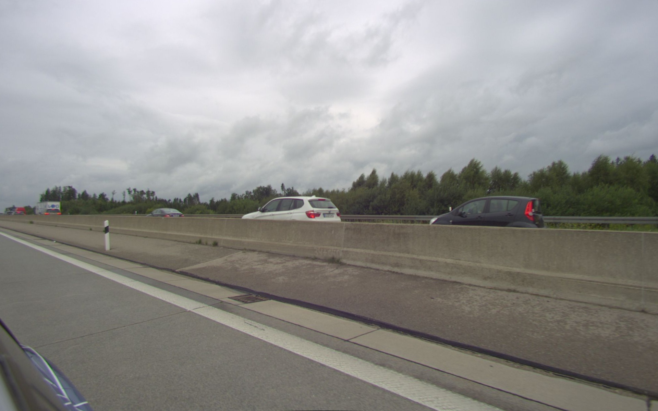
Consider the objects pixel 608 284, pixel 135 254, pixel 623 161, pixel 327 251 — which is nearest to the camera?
pixel 608 284

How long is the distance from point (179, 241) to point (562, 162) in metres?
53.4

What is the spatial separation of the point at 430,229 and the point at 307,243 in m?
3.28

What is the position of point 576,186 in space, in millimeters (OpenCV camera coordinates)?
(33423, -2251, 45163)

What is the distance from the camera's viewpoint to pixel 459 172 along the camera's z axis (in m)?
57.0

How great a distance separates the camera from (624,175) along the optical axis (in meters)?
39.8

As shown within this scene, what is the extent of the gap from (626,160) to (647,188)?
564cm

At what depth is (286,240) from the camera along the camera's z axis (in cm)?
894

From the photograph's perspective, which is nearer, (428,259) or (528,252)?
(528,252)

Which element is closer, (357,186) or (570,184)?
(570,184)

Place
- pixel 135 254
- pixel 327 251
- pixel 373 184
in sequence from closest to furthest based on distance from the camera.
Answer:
1. pixel 327 251
2. pixel 135 254
3. pixel 373 184

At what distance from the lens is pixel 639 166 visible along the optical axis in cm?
3877

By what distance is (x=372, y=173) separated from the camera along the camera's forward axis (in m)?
67.9

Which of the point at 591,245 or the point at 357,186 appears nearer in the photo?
the point at 591,245

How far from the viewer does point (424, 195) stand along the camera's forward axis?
2089 inches

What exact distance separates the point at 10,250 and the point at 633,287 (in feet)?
64.0

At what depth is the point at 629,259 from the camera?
4.32 metres

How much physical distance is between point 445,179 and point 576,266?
1974 inches

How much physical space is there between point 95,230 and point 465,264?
2191 centimetres

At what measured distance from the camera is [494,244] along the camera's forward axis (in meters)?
5.47

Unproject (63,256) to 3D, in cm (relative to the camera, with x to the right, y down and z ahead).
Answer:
(-888, 174, 1167)

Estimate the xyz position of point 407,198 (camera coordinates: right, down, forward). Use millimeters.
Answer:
(12494, -922, 51039)

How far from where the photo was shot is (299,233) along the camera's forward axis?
8682 mm
